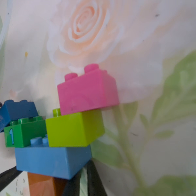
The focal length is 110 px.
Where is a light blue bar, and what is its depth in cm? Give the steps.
Pixel: (51, 161)
Endpoints: (52, 176), (53, 147)
Apparent span = sqrt((53 - 52)^2 + (176 - 147)^2) = 29 px
True span: about 2.0 cm
Depth = focal length * true span / apparent span = 110 * 2.0 / 29 = 7.6 cm
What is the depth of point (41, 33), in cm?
12.8
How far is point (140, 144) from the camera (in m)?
0.078
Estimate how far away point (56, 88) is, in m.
0.118
